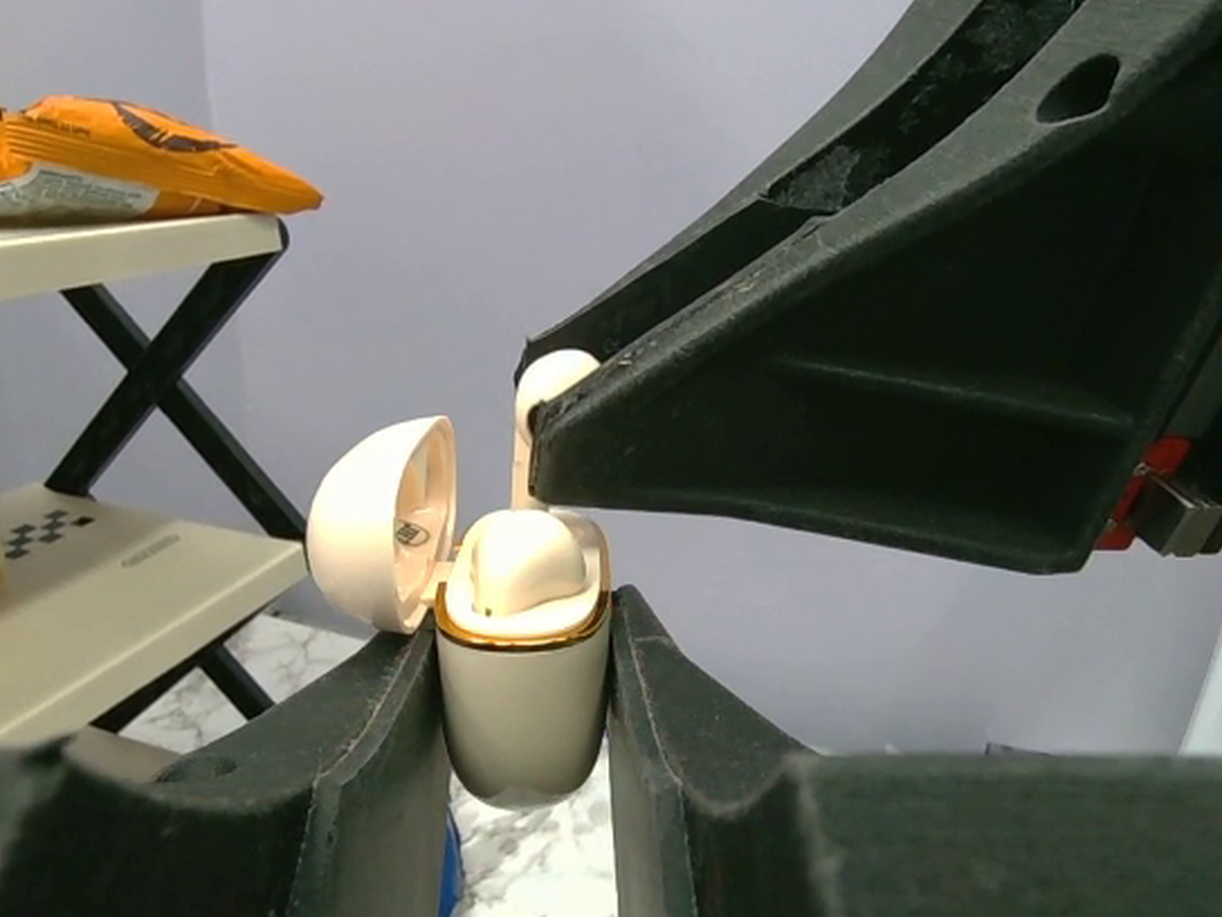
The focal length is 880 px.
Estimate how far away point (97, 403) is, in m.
0.741
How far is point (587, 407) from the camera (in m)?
0.119
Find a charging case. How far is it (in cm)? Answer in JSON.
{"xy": [522, 670], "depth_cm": 10.3}
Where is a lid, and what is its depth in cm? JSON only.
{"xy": [380, 513], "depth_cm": 10.3}
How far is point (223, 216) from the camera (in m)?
0.449
